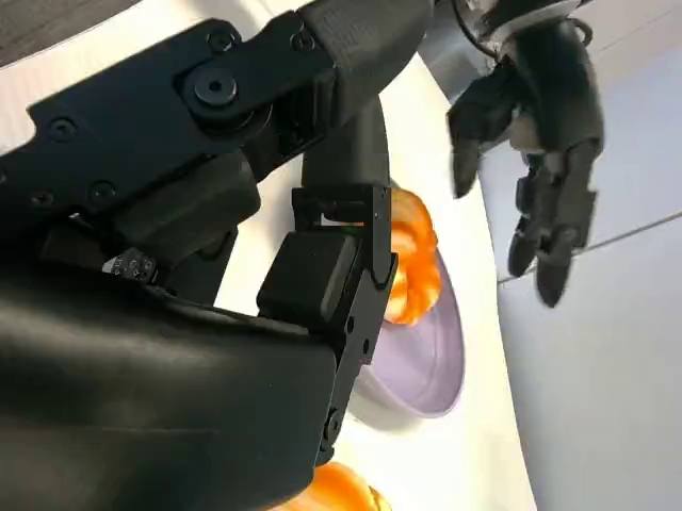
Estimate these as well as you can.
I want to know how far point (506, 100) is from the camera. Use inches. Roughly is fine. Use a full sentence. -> In this image, the depth of point (506, 100) is roughly 10 in.
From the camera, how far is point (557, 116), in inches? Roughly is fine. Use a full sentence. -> Relative to the camera, point (557, 116) sits at a depth of 9 in.
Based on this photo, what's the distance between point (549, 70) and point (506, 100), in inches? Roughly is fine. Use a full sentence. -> From point (549, 70) to point (506, 100) it is 1 in.
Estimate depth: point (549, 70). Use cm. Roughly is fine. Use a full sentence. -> The estimated depth of point (549, 70) from the camera is 23 cm.
